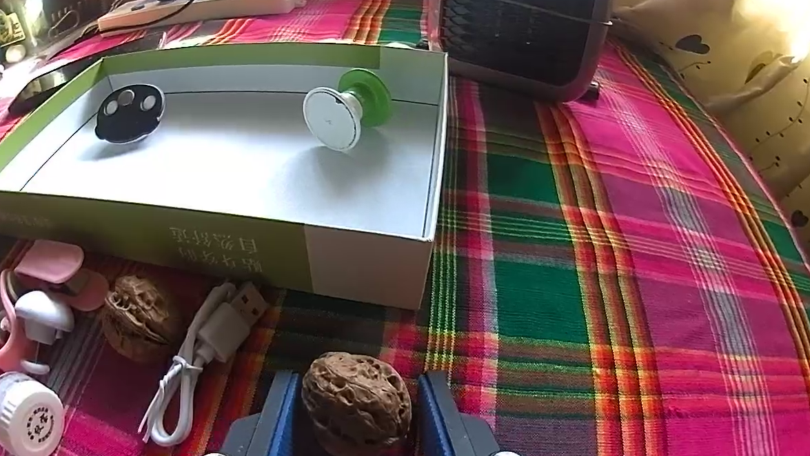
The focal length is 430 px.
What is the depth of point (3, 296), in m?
0.131
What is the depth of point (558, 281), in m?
0.156
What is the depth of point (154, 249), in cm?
14.9
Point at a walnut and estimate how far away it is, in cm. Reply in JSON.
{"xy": [356, 403], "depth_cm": 10.4}
